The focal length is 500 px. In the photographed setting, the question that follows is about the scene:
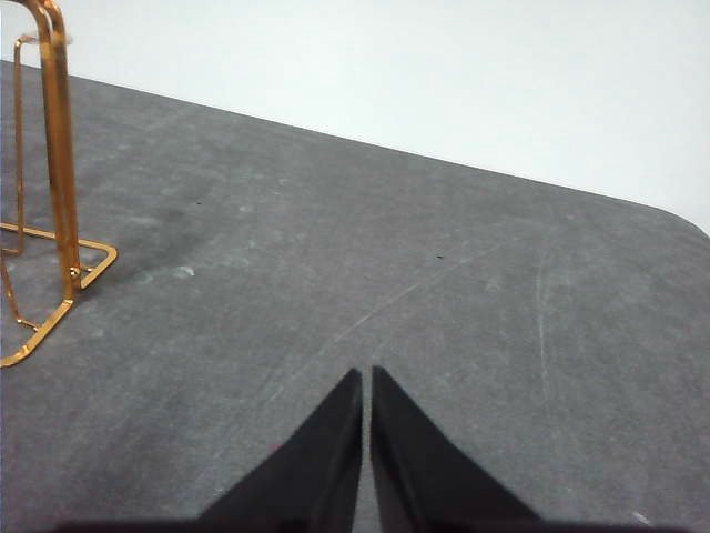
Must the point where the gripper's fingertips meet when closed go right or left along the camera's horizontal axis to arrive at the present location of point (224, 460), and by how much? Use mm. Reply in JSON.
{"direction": "left", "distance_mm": 68}

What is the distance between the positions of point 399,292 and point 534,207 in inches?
12.17

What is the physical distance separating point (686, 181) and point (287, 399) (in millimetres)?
642

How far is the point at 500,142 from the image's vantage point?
672mm

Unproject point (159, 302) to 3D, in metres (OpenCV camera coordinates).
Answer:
(-0.135, 0.025, 0.331)

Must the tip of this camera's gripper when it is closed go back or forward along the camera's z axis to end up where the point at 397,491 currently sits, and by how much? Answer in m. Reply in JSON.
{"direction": "back", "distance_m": 0.037}

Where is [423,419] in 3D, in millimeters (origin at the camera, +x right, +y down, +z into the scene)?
(11, 29, 94)

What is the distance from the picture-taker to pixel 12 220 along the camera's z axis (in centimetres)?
37.7

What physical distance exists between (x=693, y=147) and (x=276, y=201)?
0.55 meters

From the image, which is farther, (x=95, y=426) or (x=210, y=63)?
(x=210, y=63)

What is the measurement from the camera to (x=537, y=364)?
0.36 meters

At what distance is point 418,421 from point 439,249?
1.289 ft

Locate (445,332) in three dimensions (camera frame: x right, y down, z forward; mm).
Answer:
(60, 50, 367)

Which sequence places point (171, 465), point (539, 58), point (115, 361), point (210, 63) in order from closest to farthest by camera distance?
point (171, 465), point (115, 361), point (539, 58), point (210, 63)

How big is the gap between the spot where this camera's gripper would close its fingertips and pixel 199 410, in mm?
173

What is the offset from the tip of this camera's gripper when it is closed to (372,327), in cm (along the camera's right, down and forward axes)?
(0.5, 1.4, 23.1)

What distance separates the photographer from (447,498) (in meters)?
0.07

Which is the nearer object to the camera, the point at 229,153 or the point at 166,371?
the point at 166,371

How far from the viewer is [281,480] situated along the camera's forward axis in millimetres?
75

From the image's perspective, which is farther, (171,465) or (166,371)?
(166,371)

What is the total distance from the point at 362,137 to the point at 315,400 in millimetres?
476

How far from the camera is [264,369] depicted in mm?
299

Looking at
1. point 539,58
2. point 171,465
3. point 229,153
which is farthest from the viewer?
point 539,58

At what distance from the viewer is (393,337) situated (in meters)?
0.35

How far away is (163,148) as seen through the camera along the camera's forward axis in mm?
546

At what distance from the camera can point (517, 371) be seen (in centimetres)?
34.5

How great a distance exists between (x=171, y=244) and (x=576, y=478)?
12.58 inches
